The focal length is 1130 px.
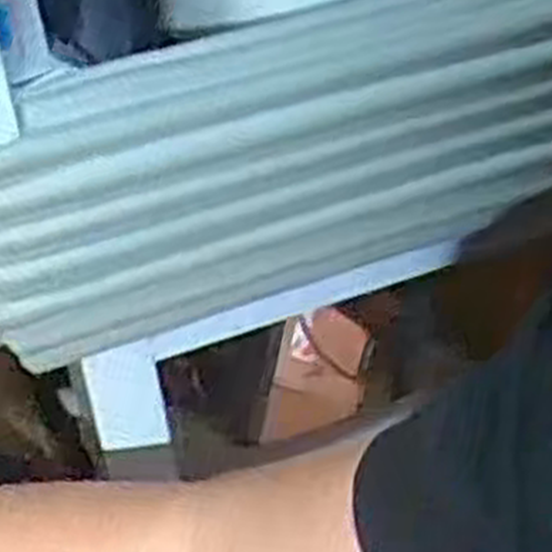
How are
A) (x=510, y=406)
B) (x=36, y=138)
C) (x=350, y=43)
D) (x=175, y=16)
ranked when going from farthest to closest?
(x=175, y=16)
(x=350, y=43)
(x=36, y=138)
(x=510, y=406)

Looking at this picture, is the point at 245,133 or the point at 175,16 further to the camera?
the point at 175,16

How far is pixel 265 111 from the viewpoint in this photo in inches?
12.65

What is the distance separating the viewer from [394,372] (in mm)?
730

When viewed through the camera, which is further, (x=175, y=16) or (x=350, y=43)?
(x=175, y=16)

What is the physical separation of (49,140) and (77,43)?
0.10m

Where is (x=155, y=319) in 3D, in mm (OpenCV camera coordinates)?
(-37, 13, 343)

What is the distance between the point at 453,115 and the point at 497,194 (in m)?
0.04

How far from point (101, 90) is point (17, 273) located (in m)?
0.06

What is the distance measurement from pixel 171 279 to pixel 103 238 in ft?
0.09

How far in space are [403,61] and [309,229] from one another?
5.7 cm

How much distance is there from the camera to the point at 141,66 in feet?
1.05

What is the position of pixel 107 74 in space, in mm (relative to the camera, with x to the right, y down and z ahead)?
(-48, -57, 319)

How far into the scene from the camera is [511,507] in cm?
26.6

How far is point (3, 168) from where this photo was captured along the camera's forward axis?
11.88 inches

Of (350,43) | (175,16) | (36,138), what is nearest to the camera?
(36,138)

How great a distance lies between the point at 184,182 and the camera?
0.32 metres

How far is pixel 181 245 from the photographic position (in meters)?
0.33

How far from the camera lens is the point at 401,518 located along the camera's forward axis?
11.36 inches

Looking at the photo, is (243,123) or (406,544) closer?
(406,544)

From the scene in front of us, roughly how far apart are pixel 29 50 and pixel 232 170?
111 millimetres

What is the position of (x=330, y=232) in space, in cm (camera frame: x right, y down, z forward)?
(1.7, -1.3, 35.0)

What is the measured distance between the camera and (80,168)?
12.14 inches
